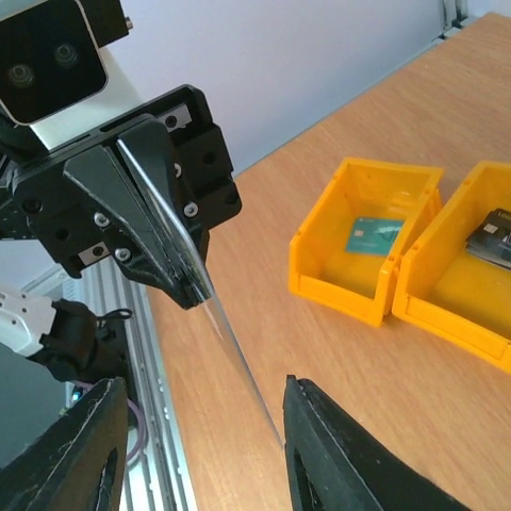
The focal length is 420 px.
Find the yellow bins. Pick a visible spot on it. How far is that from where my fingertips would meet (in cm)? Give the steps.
Where the fingertips would meet: pixel (205, 400), depth ≈ 9.5 cm
Yellow bins: pixel (333, 272), depth ≈ 52.8 cm
Ahead = object depth − fingertip depth = 52.8 − 9.5 = 43.3 cm
Right of the fingertips ≈ 16.5 cm
Down from the fingertips ≈ -0.9 cm
Distance = √(ahead² + right² + down²) = √(43.3² + 16.5² + (-0.9)²) = 46.3 cm
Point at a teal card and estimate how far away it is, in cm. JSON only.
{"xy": [376, 235], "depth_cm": 52.6}
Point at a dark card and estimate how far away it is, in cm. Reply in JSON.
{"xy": [509, 243], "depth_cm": 42.6}
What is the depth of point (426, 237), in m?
0.409
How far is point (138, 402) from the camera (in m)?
0.565
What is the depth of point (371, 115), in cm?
66.0
